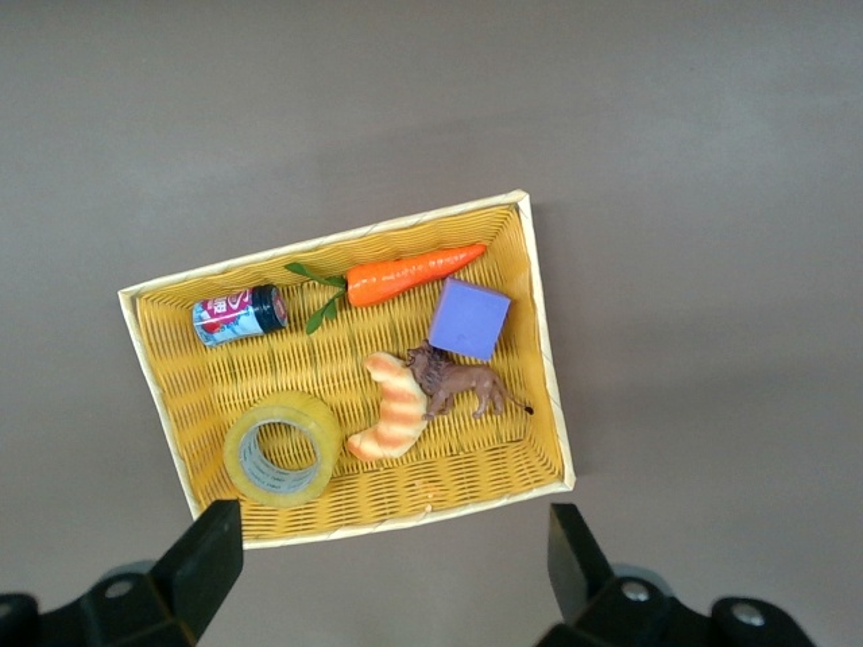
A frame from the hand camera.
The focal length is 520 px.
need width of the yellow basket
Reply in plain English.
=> roughly 0.381m
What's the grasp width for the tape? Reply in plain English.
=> That'd be about 0.105m.
